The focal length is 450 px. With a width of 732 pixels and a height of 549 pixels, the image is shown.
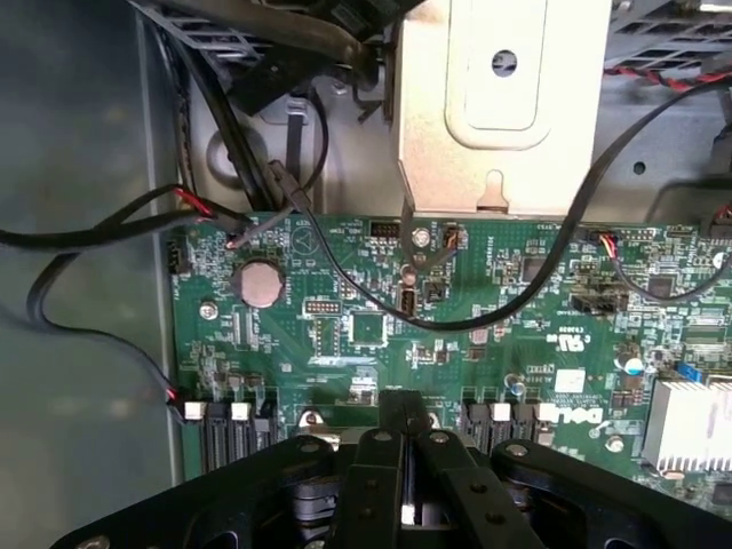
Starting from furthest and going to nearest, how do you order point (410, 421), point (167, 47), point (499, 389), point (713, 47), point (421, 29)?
point (499, 389)
point (167, 47)
point (713, 47)
point (410, 421)
point (421, 29)

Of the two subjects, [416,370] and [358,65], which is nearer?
[358,65]

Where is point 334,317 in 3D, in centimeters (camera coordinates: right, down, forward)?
(-1.4, 1.7, 20.8)

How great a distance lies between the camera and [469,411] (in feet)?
0.667

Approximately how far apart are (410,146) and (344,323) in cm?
11.3

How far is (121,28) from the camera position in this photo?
0.535 feet

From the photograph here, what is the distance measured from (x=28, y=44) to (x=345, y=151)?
118 mm

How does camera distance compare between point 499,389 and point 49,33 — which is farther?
point 499,389

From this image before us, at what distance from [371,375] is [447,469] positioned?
0.401 ft

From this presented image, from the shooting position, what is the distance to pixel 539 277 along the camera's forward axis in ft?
0.629

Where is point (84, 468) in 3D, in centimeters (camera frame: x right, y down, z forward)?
(-9.2, 6.2, 14.5)

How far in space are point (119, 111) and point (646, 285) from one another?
232 mm

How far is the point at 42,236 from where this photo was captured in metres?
0.101

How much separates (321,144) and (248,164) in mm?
34

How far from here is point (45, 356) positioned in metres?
0.124

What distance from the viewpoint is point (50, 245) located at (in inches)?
3.97

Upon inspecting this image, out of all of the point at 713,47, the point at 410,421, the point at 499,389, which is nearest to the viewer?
the point at 410,421

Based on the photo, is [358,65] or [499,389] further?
[499,389]

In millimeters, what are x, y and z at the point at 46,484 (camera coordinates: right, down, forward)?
(-91, 58, 127)

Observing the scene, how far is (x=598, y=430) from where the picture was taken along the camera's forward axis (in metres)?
0.221

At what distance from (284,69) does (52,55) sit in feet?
0.223

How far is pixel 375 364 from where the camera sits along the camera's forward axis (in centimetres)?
21.3

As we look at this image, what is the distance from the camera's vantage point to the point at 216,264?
202mm
